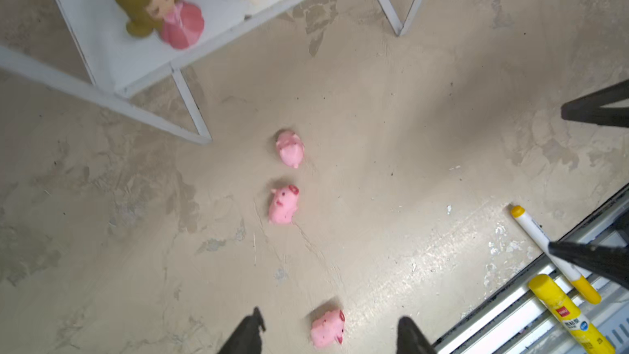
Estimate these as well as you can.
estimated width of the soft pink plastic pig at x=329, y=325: 3.9 centimetres
